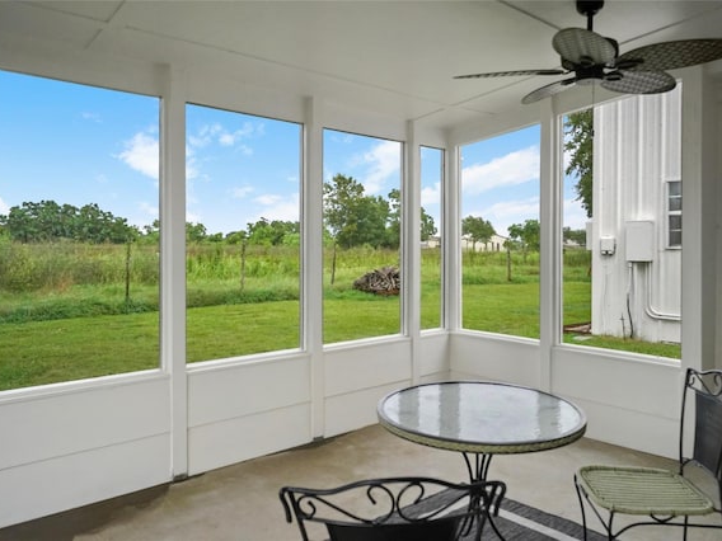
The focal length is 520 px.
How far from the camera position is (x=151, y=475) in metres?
3.32

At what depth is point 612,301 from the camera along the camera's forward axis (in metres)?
4.08

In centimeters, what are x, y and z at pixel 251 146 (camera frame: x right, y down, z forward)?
(-82, -92, 393)

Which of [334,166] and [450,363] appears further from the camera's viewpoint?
[450,363]

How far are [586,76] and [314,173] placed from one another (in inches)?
87.7

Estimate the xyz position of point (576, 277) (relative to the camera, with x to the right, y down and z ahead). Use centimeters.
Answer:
(176, 6, 422)

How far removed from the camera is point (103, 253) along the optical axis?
3362 mm

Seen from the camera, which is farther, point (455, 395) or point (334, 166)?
point (334, 166)

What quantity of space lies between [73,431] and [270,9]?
258cm

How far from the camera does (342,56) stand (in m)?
3.28

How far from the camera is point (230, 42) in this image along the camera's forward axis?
10.1 feet

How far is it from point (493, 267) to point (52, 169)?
11.8 ft

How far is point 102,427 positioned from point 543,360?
325 cm

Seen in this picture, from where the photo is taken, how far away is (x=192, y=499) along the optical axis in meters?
3.11

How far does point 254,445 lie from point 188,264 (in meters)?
1.36

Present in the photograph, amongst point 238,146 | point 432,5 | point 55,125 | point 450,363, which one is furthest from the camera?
point 450,363

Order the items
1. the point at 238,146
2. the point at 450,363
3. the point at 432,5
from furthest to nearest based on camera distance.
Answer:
the point at 450,363 > the point at 238,146 > the point at 432,5

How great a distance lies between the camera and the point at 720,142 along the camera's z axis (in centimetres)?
347

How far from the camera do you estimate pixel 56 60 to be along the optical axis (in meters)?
3.08

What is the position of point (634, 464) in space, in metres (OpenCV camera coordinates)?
(1.83, 1.29, 3.44)

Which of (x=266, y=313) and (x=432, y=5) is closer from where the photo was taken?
(x=432, y=5)

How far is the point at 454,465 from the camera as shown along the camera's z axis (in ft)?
11.6

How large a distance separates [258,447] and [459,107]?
3127mm
